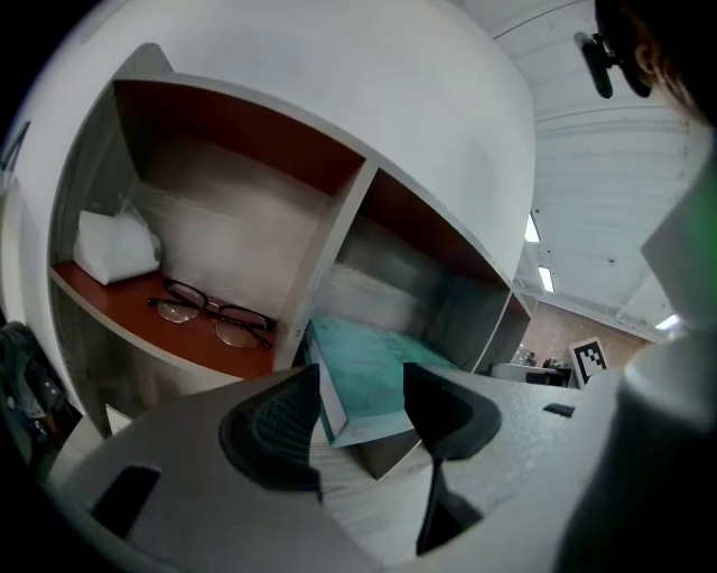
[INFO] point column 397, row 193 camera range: 5.7 inches.
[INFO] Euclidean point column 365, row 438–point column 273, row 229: 9.8 inches.
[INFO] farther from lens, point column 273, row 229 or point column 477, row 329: Point column 477, row 329.
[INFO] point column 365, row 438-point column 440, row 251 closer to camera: Point column 365, row 438.
